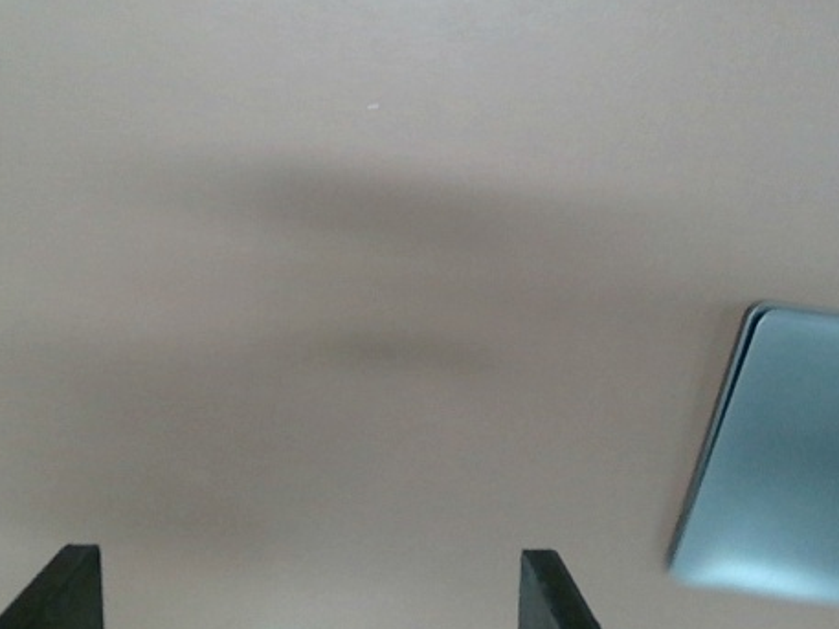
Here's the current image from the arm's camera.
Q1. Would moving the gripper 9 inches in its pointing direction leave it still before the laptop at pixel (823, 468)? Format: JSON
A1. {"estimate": true}

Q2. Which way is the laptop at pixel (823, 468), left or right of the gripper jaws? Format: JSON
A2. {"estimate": "right"}

